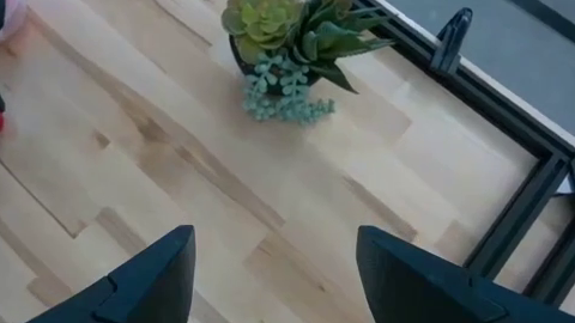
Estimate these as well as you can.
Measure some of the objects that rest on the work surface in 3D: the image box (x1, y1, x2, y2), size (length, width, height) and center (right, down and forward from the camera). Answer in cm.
- green succulent plant: [243, 50, 335, 126]; [8.6, 3.5, 7.0]; [0.4, -6.0, 36.3] cm

